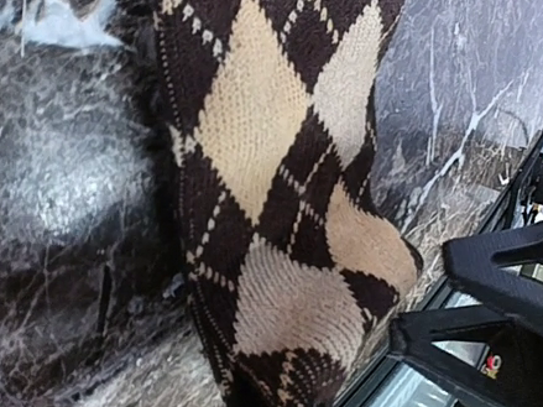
Query: How far apart are the surface at (99, 218) and the surface at (270, 73) in real space, point to point?
a. 5cm b. 3cm
Result: a
Query: What depth does the camera see the surface at (270, 73) at?
a. 19cm b. 9cm
Result: b
Query: Verify: the surface at (259, 251) has smaller depth from the camera than the surface at (98, 20).
a. No b. Yes
Result: a
Query: Can you tell how far the surface at (252, 355) is from the camera?
a. 4cm b. 9cm
Result: b
Query: the surface at (99, 218) further than 10cm from cam
a. No b. Yes
Result: a
Query: For this image, determine the depth of the surface at (161, 261).
a. 2cm b. 5cm c. 1cm d. 10cm
Result: d
